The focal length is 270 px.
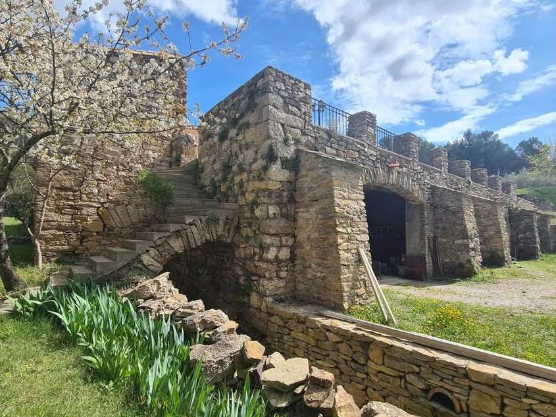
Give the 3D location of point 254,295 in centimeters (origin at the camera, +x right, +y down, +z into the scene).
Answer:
(-49, 184, 564)

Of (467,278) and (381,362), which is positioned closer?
(381,362)

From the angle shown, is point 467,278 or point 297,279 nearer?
point 297,279

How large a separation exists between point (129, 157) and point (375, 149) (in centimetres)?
719

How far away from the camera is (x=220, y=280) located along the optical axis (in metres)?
6.75

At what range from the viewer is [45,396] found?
2226mm

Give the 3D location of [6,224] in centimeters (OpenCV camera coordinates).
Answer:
(-1509, 91, 1477)

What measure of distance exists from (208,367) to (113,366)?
0.92 meters

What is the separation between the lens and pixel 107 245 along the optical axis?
293 inches

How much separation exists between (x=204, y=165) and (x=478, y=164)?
33.4m

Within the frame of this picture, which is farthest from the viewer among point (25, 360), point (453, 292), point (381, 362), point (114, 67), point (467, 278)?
point (467, 278)

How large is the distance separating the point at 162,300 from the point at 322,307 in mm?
2905

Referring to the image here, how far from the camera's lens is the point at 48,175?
6.78m

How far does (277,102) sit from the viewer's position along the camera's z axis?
5820 mm

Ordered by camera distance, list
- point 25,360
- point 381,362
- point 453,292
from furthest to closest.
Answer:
point 453,292, point 381,362, point 25,360

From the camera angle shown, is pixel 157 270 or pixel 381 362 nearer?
pixel 381 362

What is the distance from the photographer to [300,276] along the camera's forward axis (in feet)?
18.5

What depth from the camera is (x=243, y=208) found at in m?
6.10

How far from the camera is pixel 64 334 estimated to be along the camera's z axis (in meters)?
3.42

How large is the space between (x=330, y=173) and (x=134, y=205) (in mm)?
5586

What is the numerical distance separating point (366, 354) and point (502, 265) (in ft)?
31.1

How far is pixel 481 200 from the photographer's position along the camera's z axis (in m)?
10.9

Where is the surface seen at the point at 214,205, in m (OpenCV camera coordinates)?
(-1.52, -0.06, 6.42)
